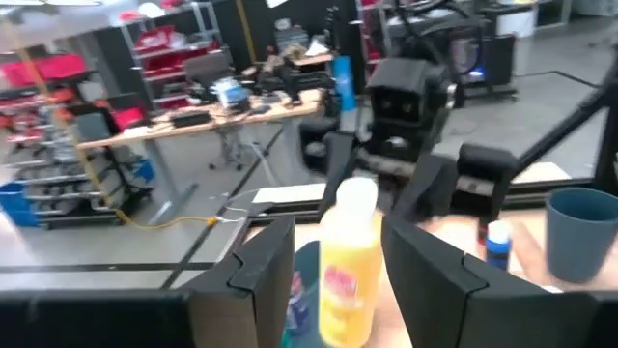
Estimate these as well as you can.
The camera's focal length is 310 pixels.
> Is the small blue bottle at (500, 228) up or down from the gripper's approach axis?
Move the gripper down.
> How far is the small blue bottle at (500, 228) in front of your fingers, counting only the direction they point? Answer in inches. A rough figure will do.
Roughly 12 inches ahead of the tips.
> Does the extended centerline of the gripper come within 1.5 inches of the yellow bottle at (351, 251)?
No
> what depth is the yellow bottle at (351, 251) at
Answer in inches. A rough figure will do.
I'd say 9 inches.
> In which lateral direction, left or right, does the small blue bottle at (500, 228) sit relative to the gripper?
Hmm, right.
